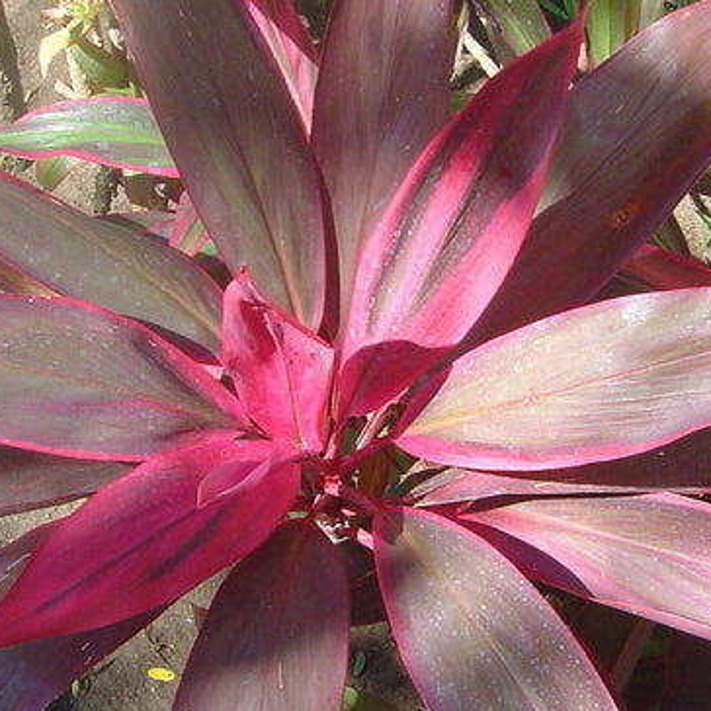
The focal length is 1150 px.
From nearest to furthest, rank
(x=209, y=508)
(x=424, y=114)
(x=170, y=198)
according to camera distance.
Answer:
(x=209, y=508)
(x=424, y=114)
(x=170, y=198)

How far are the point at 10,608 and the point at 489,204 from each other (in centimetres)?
51

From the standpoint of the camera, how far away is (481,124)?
98 cm

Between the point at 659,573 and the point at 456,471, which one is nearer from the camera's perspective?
the point at 659,573

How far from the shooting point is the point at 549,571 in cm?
101

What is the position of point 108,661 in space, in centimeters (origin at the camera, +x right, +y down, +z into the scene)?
(-40, 49, 185)

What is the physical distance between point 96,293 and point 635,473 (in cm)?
53

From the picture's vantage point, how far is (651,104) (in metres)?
1.04

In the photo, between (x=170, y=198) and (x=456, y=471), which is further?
(x=170, y=198)

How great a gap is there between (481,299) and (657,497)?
9.3 inches

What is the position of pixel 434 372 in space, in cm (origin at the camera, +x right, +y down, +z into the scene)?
(7, 2, 107)

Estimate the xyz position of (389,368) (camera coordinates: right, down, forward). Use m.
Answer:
(0.03, 0.01, 1.03)

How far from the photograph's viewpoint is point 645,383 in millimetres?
907

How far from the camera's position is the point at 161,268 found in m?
1.11

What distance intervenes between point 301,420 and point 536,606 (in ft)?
0.90

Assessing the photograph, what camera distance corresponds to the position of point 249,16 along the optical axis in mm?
1077

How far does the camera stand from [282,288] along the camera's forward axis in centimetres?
111

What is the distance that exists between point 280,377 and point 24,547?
269 millimetres

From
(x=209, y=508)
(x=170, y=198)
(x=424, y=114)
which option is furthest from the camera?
(x=170, y=198)

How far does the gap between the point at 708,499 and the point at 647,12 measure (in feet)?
2.40

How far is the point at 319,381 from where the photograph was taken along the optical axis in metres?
1.03

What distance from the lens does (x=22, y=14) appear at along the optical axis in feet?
8.02

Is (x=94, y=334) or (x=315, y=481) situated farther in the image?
(x=315, y=481)
